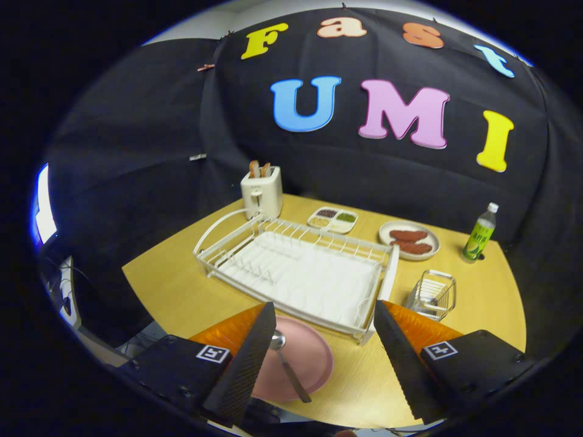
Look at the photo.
**The point at <369, 123> is how far from the camera?
[a] 26 in
[b] 10 in
[c] 6 in
[d] 16 in**
a

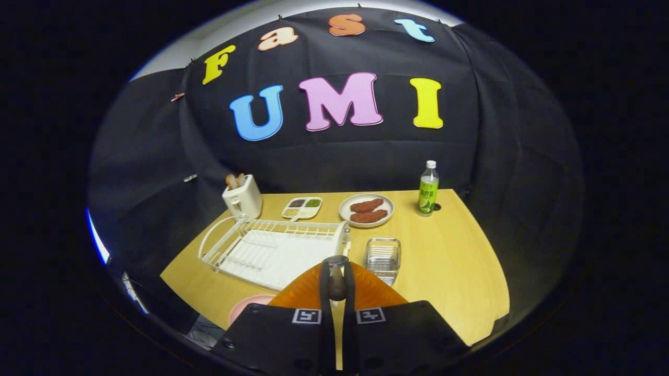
**The point at <292, 83> is how far from the camera?
[a] 25 in
[b] 54 in**
a

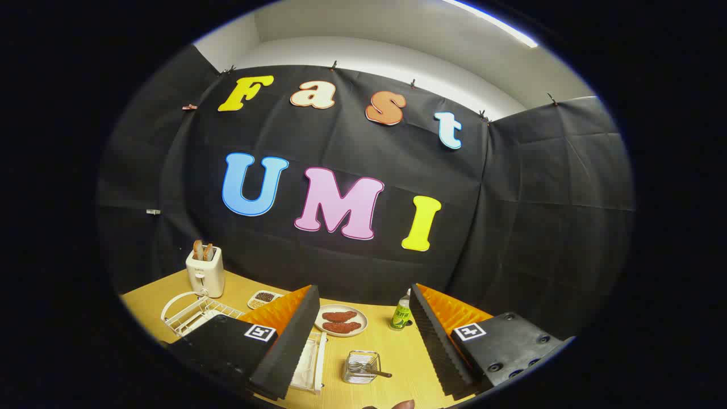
**The point at <305, 136> is how far from the camera?
[a] 16 in
[b] 30 in
[c] 59 in
[d] 8 in**
b

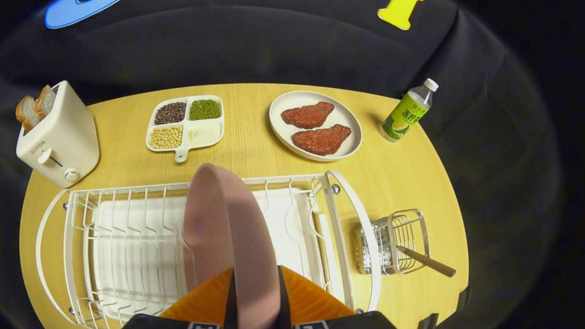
**The point at <415, 255> is how far from the camera?
[a] 10 in
[b] 14 in**
a

